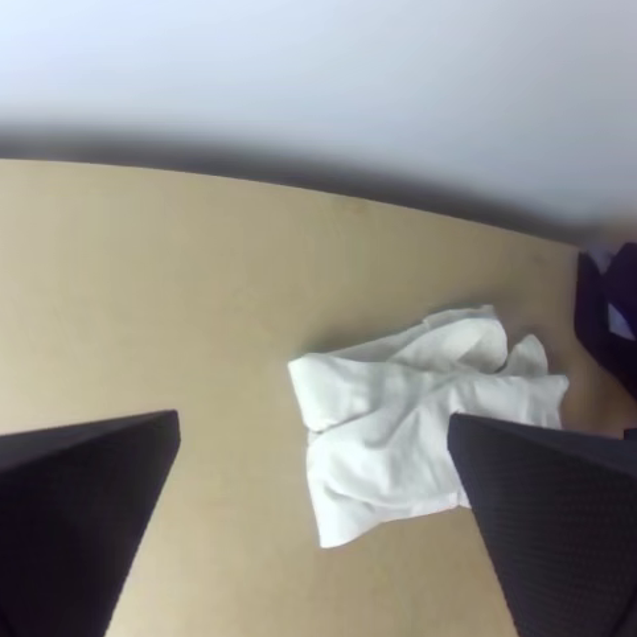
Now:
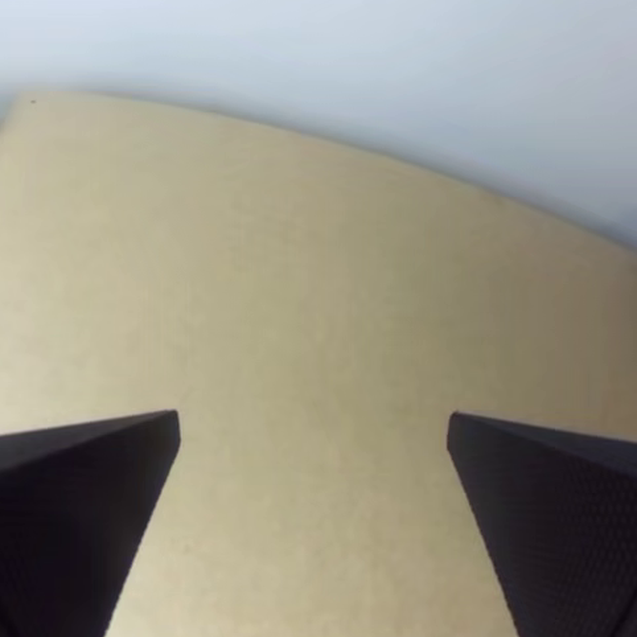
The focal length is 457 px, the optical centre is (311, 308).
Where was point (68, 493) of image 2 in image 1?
on the gripper
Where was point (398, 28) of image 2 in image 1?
[232, 8]
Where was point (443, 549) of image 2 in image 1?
[259, 626]
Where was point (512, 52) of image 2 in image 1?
[385, 21]
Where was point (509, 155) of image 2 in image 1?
[390, 133]
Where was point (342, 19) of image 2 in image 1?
[162, 7]
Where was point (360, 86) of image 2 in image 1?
[196, 78]
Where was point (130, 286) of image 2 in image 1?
out of view
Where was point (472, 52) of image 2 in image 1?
[331, 25]
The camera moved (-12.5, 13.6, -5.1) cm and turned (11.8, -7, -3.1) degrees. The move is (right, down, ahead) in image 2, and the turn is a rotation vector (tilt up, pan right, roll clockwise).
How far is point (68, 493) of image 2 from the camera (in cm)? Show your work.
Match in image 1: it moves with the camera, so can't triangulate
Depth ≈ 6.0 cm
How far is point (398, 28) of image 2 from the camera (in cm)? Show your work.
Match in image 1: (232, 8)
Lens distortion: too large to triangulate
Depth ≈ 49.0 cm
